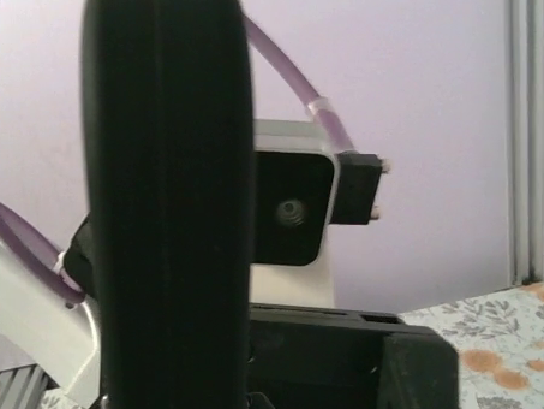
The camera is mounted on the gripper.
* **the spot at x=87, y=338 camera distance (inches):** 11
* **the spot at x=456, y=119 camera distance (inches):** 28
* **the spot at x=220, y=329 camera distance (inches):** 2
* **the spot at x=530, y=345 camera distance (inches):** 25
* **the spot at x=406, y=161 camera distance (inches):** 29
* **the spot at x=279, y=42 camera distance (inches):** 26
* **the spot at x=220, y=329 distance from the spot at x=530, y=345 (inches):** 26
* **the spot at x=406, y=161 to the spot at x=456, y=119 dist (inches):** 3
